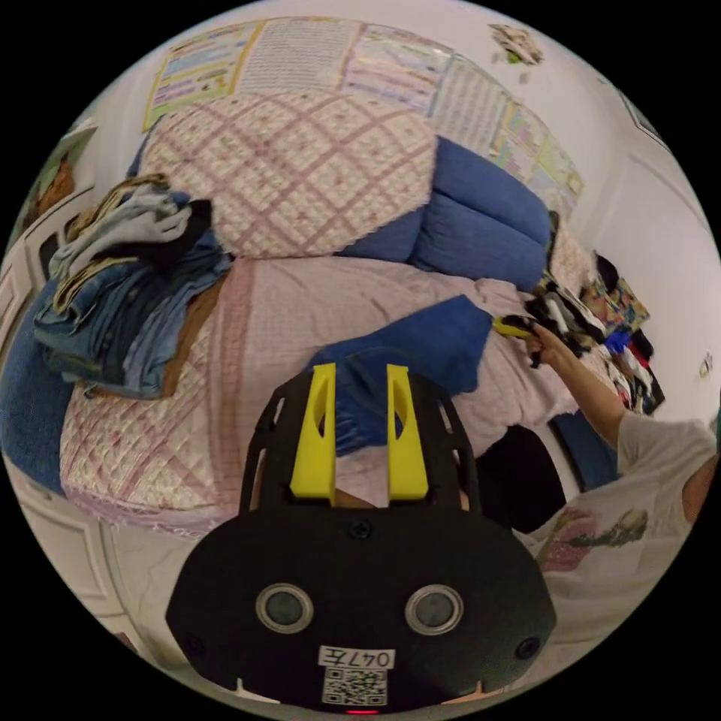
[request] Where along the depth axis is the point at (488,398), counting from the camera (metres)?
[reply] Around 0.669 metres.
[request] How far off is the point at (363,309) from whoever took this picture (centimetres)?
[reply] Around 80.1 centimetres.
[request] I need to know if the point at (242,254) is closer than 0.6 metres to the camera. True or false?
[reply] False.
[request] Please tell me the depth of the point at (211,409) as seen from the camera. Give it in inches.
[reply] Around 17.2 inches.
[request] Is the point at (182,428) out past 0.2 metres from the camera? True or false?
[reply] True.
